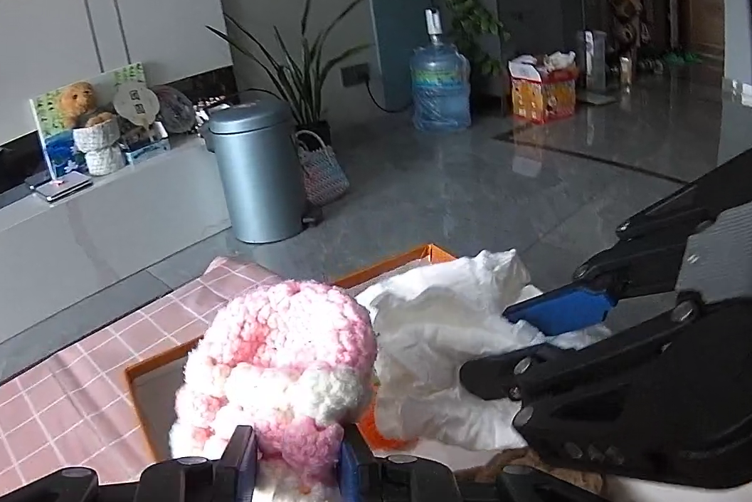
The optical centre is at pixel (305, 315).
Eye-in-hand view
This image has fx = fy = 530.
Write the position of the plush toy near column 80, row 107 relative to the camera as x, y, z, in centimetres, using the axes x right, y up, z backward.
(-67.2, 61.5, -141.7)
